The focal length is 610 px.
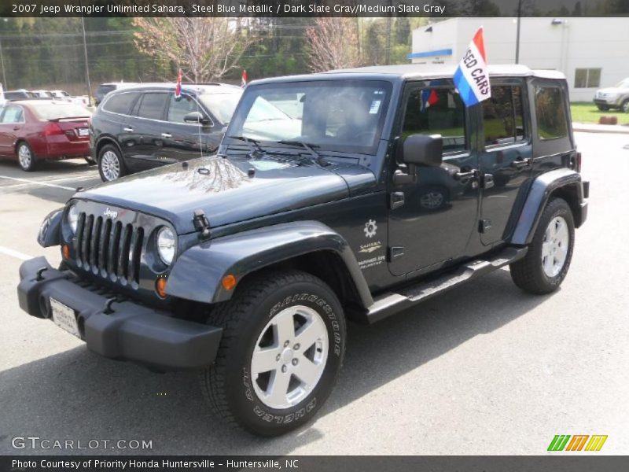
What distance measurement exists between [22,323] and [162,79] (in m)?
41.8

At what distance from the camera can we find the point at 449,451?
3.10 meters

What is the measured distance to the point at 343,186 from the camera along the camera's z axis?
3.56 meters

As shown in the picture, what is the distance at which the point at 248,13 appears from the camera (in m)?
37.2

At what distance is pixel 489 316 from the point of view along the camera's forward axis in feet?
16.1

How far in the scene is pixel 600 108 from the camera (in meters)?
31.8

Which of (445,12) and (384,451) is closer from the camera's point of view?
(384,451)

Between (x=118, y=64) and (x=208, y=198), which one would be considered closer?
(x=208, y=198)

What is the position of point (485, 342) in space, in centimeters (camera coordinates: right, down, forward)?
(124, 77, 440)

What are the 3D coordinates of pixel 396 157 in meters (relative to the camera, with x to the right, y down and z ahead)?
(0.51, -0.49, 3.79)

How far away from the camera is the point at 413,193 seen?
396 centimetres

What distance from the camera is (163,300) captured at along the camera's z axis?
308 centimetres

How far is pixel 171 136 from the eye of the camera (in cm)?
1003

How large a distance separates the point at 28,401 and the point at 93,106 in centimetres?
3660

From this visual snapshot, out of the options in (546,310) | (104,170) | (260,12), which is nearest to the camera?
(546,310)

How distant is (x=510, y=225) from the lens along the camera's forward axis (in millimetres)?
4941

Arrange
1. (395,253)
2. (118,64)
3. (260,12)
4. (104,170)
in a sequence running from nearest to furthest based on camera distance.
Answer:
1. (395,253)
2. (104,170)
3. (260,12)
4. (118,64)

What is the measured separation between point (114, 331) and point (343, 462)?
1.29 m

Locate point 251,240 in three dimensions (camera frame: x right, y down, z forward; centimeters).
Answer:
(-31, 2, 304)

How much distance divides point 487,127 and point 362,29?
45515mm

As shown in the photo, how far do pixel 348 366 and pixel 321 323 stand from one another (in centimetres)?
83

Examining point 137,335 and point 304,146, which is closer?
point 137,335

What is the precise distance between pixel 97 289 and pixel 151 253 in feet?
1.84
